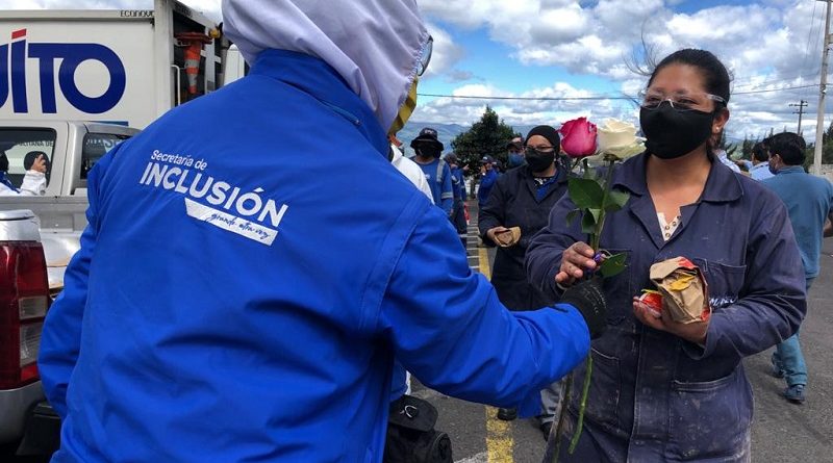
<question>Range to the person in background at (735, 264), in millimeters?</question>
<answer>1811mm</answer>
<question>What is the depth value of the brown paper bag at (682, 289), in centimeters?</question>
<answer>164.2cm</answer>
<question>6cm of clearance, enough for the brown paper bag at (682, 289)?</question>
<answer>nope</answer>
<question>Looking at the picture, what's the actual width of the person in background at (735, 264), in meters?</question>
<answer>0.576m</answer>
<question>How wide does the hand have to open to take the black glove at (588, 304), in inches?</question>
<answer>4.2in</answer>
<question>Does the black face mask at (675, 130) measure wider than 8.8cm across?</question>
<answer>yep</answer>
